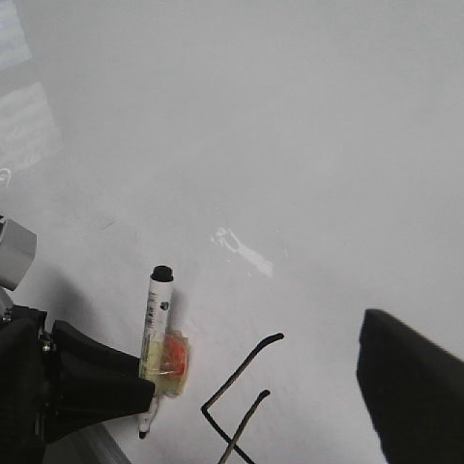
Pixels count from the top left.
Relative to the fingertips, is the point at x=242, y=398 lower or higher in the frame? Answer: Lower.
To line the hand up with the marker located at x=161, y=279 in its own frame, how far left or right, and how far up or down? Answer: Left: 2.6 cm, down: 9.0 cm.
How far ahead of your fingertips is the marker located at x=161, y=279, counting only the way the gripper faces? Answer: 21.0 cm.
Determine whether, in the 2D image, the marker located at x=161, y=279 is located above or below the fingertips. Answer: Above.
